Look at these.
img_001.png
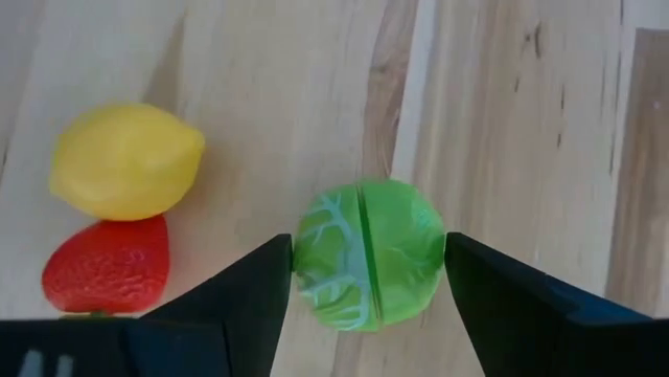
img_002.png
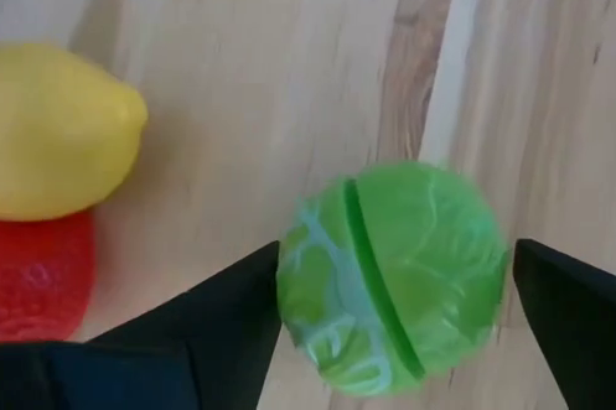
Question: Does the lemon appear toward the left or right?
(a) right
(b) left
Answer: b

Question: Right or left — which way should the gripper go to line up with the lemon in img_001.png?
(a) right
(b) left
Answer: b

